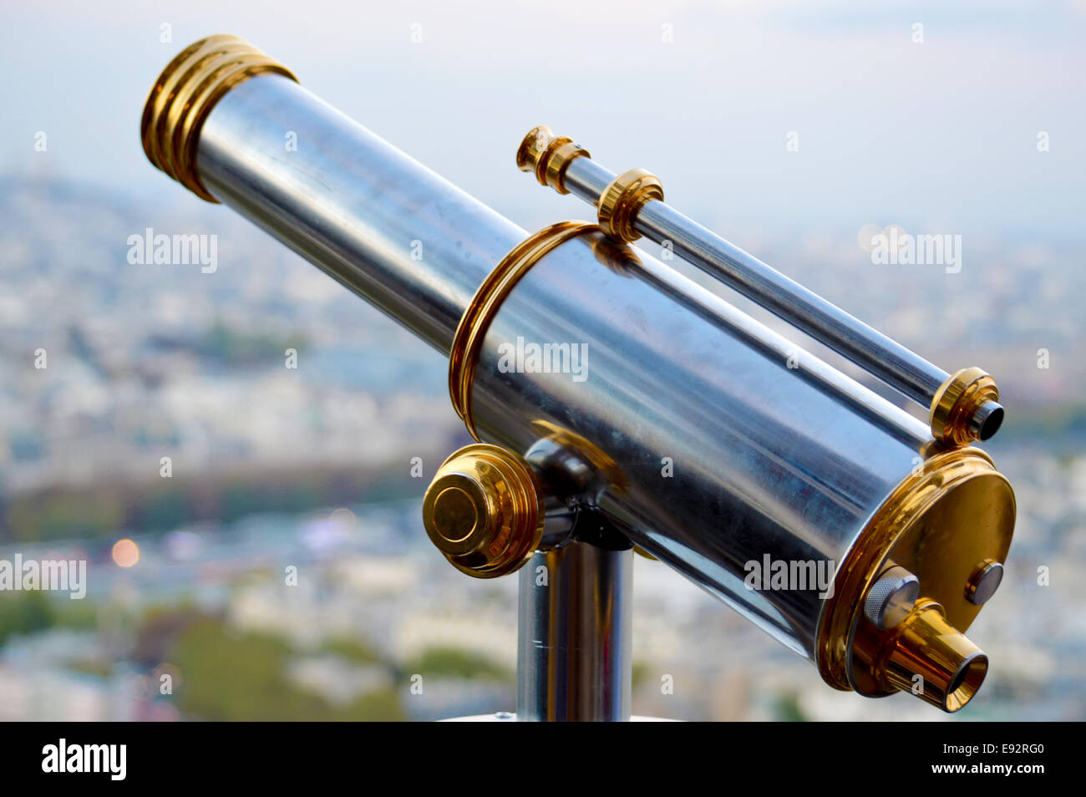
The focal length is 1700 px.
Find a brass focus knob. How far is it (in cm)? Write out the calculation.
Position in the image: (484, 510)
Endpoints: (474, 444), (493, 576)
Size in pixels = sqrt((493 - 474)**2 + (576 - 444)**2) = 133 px
True size ~ 8.1 cm
Distance from the camera = focal length * true size / size in pixels = 1700 * 8.1 / 133 = 103.5 cm
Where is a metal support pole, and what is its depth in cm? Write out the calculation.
Position in the image: (575, 635)
Endpoints: (569, 720), (582, 542)
Size in pixels = sqrt((582 - 569)**2 + (720 - 542)**2) = 178 px
True size ~ 11.7 cm
Distance from the camera = focal length * true size / size in pixels = 1700 * 11.7 / 178 = 111.7 cm
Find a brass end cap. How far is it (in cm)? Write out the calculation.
Position in the image: (927, 550)
Endpoints: (828, 683), (991, 459)
Size in pixels = sqrt((991 - 828)**2 + (683 - 459)**2) = 277 px
True size ~ 15.8 cm
Distance from the camera = focal length * true size / size in pixels = 1700 * 15.8 / 277 = 97.0 cm
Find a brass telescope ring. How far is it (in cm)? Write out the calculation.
Position in the image: (492, 307)
Endpoints: (449, 393), (560, 221)
Size in pixels = sqrt((560 - 449)**2 + (393 - 221)**2) = 205 px
True size ~ 13.5 cm
Distance from the camera = focal length * true size / size in pixels = 1700 * 13.5 / 205 = 112.0 cm
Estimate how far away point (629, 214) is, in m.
1.14
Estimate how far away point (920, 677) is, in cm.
95.7
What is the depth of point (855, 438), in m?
0.99
